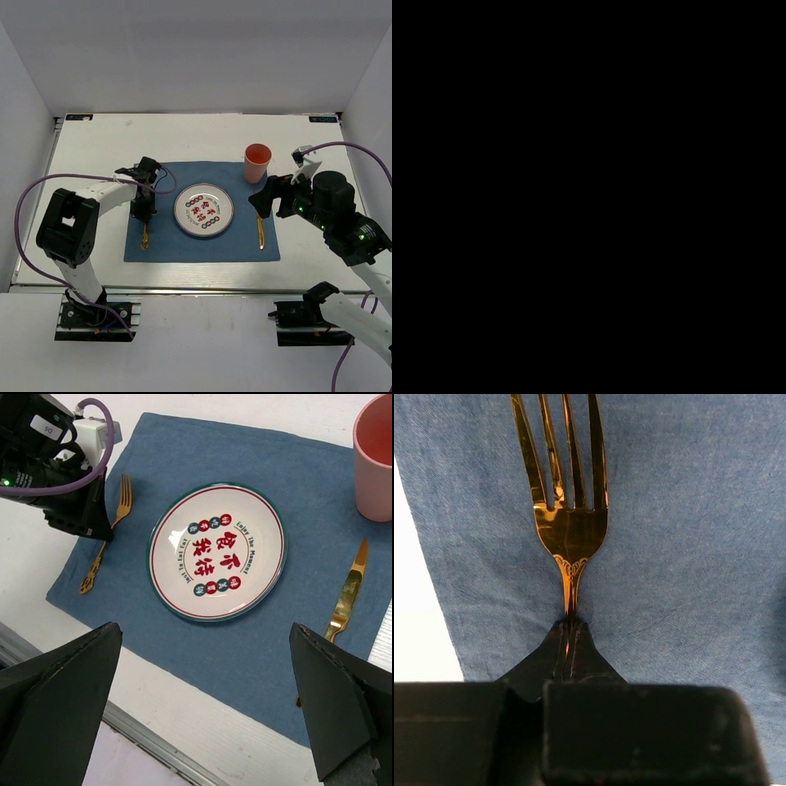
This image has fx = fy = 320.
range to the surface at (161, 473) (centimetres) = 52.4
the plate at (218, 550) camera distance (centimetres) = 44.8
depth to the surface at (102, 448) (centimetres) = 41.8
